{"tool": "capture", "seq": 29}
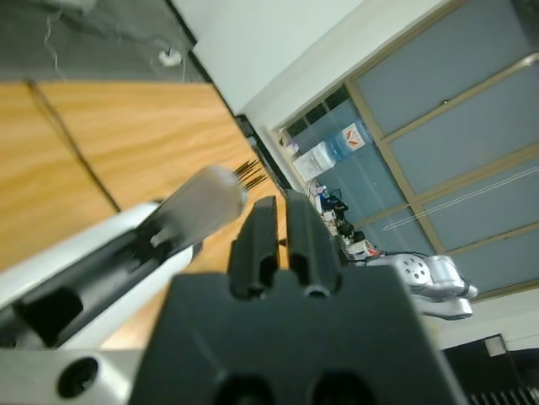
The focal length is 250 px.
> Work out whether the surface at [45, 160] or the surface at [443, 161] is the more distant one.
The surface at [443, 161]
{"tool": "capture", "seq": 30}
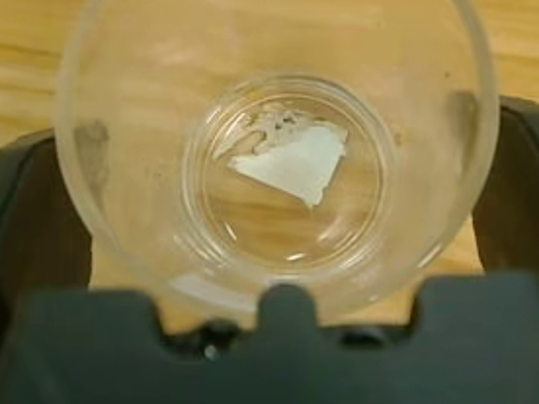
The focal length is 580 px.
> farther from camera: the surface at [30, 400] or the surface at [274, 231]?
The surface at [274, 231]
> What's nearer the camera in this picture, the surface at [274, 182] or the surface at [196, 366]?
The surface at [196, 366]
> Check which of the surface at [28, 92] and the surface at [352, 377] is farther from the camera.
The surface at [28, 92]
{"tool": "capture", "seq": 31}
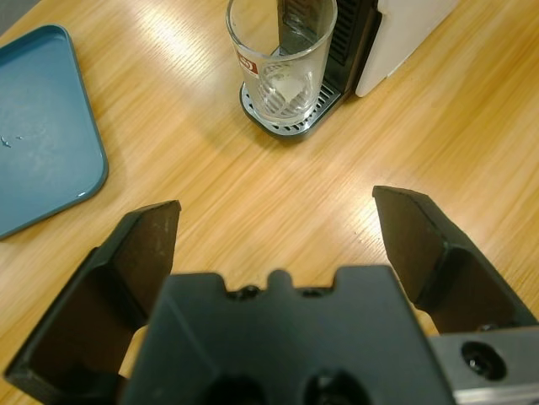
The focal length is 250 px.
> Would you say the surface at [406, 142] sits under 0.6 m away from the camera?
Yes
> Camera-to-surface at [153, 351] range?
0.04 m
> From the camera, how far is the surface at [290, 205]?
0.25 m
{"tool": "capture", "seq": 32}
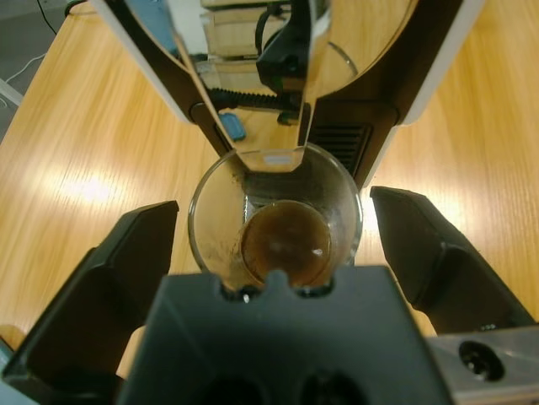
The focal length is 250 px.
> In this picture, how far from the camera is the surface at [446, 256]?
0.07 m
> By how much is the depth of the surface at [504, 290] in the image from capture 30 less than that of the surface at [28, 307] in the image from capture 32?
0.16 m
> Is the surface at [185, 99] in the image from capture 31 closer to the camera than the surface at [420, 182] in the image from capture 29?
Yes
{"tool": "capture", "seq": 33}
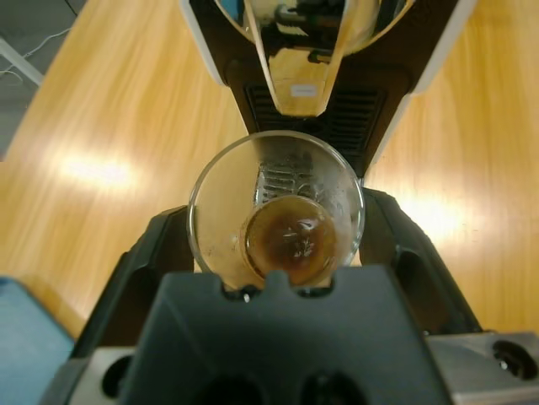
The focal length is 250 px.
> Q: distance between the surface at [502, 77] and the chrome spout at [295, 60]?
0.29 m
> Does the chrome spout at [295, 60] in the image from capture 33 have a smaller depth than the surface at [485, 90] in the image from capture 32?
Yes
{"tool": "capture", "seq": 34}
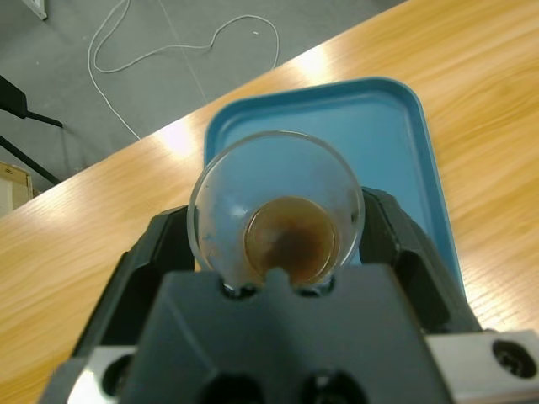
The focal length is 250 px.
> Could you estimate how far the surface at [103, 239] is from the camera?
0.22 m
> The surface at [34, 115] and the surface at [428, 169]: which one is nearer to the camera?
The surface at [428, 169]
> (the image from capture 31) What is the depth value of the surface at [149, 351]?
0.04 m
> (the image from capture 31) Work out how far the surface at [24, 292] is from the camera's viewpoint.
0.25 m
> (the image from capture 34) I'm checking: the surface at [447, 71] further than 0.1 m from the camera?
Yes
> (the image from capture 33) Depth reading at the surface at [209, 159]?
0.25 m
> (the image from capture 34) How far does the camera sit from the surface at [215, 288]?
0.05 m
